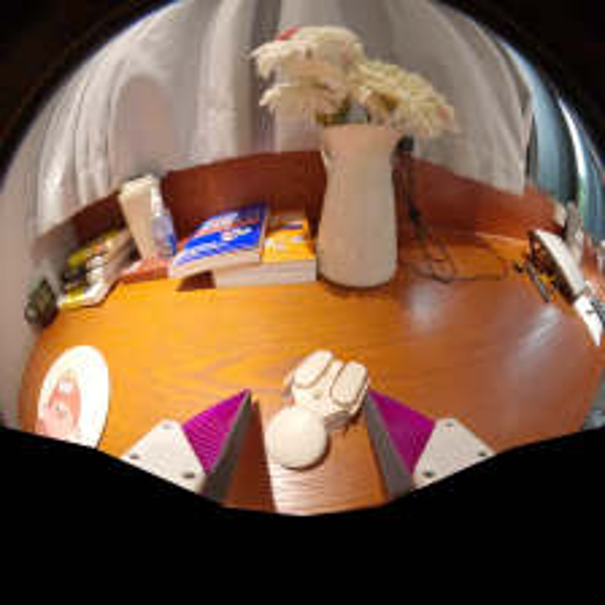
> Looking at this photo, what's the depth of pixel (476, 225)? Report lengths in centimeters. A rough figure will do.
50 centimeters
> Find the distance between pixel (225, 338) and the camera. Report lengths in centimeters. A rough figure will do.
26 centimeters
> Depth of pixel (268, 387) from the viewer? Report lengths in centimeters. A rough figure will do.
21 centimeters
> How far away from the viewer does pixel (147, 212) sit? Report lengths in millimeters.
334 millimeters
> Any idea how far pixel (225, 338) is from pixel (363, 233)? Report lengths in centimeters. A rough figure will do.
21 centimeters
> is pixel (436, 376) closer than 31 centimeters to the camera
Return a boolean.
true
